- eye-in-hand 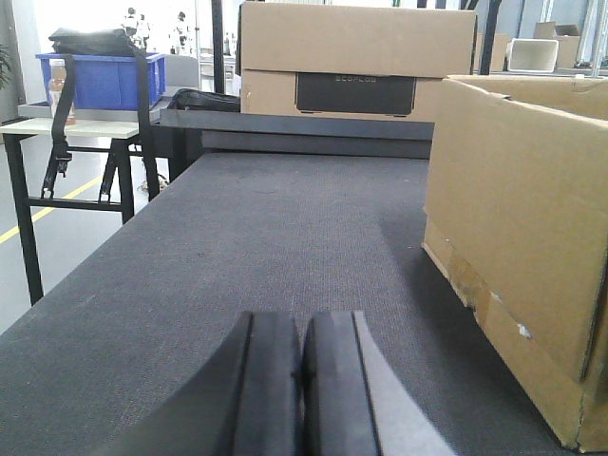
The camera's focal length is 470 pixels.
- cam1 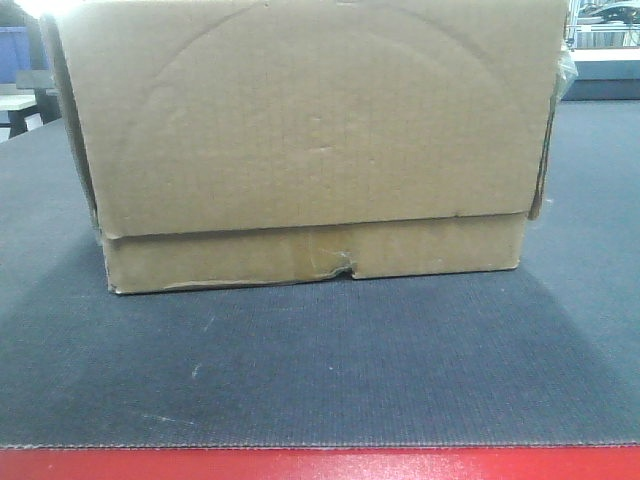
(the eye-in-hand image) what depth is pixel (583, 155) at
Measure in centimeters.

25.8 cm

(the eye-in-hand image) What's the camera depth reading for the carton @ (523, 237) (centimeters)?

32.2 cm

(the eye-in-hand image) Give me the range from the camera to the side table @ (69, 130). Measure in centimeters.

137.1 cm

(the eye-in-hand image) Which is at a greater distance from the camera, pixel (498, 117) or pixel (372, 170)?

Pixel (372, 170)

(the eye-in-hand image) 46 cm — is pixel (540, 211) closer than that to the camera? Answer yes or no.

Yes

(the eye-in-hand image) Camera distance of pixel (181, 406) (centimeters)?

7.3 cm

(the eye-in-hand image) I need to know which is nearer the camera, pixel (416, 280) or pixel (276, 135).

Pixel (416, 280)

